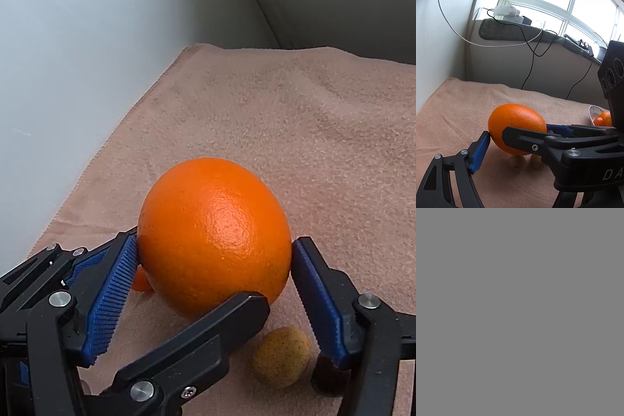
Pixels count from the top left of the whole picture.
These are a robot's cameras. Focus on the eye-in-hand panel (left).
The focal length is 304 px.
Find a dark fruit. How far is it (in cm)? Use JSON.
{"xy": [324, 379], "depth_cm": 9.5}
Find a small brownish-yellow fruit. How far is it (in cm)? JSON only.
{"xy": [281, 354], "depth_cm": 10.6}
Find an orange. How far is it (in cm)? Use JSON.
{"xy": [213, 232], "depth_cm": 9.7}
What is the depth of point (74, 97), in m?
0.264
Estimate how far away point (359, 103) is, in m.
0.175
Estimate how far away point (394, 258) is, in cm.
11.9
